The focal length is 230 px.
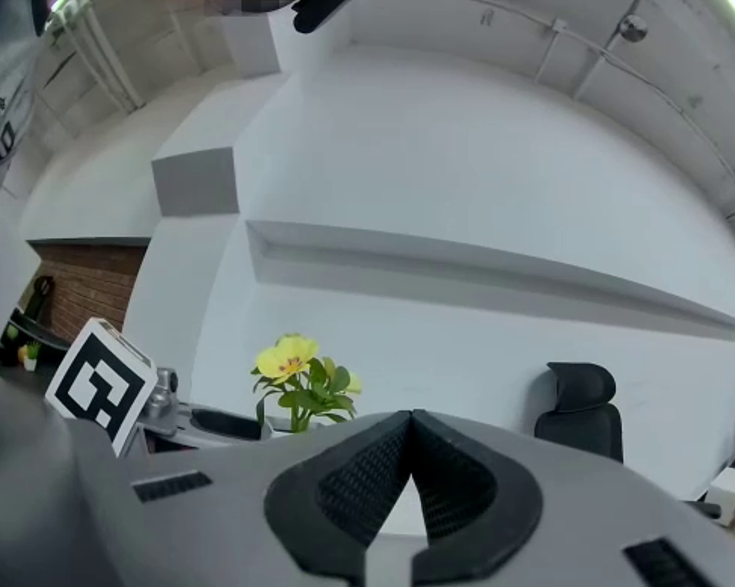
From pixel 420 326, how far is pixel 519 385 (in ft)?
1.327

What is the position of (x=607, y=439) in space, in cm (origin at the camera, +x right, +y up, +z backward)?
(80.4, -51.9, -43.0)

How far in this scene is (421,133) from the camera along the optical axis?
782 millimetres

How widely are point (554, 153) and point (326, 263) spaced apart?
1137mm

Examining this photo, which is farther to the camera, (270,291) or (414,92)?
(414,92)

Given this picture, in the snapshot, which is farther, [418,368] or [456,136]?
[456,136]

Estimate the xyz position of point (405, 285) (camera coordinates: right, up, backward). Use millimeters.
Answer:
(126, 26, -758)

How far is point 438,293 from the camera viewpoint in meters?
0.742

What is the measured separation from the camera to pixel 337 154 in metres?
0.758

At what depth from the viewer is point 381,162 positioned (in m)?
0.735

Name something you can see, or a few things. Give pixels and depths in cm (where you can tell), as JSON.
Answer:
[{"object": "black chair", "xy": [583, 427], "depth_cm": 45.4}, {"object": "potted flower", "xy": [296, 376]}, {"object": "white wall", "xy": [500, 201], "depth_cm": 66.0}]

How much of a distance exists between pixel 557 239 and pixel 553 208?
0.138m

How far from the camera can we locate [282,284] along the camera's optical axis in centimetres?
79.0

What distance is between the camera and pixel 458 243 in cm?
62.6

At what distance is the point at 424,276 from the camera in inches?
30.00

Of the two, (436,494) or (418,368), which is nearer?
(436,494)

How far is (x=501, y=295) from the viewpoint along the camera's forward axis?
723mm

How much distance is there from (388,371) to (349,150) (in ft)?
2.551
